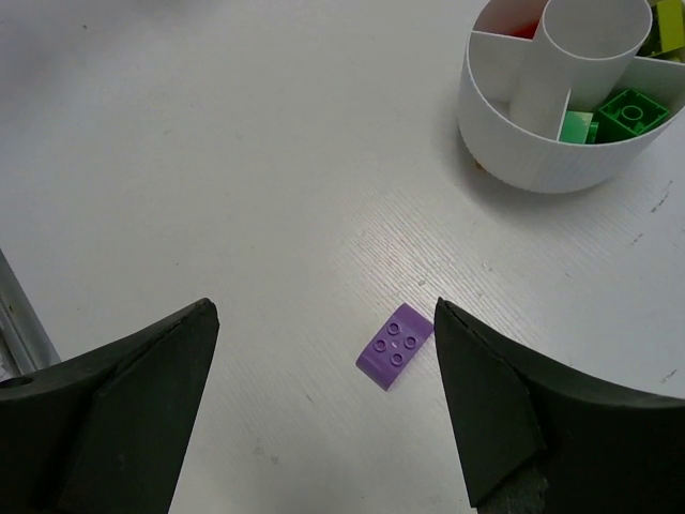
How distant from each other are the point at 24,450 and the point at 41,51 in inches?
23.50

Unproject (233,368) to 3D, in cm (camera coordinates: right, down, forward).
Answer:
(-9.0, 8.7, 34.7)

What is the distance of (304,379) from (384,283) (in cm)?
10.2

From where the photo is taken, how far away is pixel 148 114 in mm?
438

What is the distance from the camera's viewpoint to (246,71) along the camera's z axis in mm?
434

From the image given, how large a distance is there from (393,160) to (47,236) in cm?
34.9

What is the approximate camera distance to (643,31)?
25.0 centimetres

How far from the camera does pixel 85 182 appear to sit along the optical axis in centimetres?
42.5

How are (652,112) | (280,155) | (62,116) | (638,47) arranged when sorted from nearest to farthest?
(638,47) < (652,112) < (280,155) < (62,116)

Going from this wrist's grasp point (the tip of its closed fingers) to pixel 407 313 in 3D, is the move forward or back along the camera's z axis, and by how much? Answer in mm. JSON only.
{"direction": "forward", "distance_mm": 174}

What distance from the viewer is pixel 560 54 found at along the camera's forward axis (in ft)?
0.83

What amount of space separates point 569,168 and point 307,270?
213 mm

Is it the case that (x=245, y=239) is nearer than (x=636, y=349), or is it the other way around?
(x=636, y=349)

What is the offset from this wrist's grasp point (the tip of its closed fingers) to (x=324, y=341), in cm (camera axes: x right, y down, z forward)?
(-0.8, 4.7, 19.3)

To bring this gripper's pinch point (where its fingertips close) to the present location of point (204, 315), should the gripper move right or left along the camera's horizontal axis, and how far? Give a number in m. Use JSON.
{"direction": "left", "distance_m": 0.039}

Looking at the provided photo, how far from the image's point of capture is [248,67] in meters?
0.43

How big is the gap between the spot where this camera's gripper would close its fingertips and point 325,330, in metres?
0.20

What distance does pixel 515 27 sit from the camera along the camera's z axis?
321 millimetres

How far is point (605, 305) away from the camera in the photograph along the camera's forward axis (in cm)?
31.7

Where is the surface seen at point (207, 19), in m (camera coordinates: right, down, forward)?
(-0.152, -0.272, 0.463)

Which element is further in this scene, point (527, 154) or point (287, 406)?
point (287, 406)

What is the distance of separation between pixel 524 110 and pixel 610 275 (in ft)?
0.47

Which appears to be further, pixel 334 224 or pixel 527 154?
pixel 334 224

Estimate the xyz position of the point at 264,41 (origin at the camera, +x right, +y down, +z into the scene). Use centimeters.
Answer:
(-8.3, -23.6, 44.2)

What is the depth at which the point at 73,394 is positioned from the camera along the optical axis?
0.232 ft

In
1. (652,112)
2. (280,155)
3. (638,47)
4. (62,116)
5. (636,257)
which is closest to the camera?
(638,47)

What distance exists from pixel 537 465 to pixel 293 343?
28.6 centimetres
